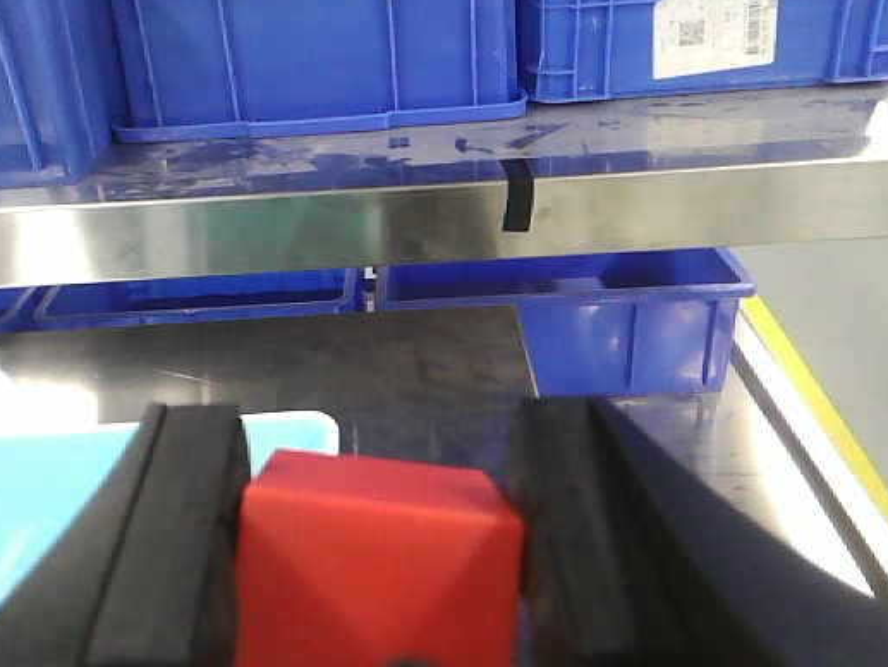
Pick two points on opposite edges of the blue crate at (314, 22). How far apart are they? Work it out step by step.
True size ≈ 32.6 cm
Endpoints: (121, 39), (513, 5)
Size in the image = √((513 − 121)² + (39 − 5)²) = 393 px
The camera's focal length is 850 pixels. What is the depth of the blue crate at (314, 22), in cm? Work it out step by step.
Distance from the camera = focal length × true size / size in the image = 850 × 32.6 / 393 = 70.5 cm
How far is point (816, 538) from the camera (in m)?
0.945
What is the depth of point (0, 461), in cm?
36.6
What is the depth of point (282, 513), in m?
0.098
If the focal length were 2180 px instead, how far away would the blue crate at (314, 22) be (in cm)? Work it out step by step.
Distance from the camera = focal length × true size / size in the image = 2180 × 32.6 / 393 = 180.8 cm
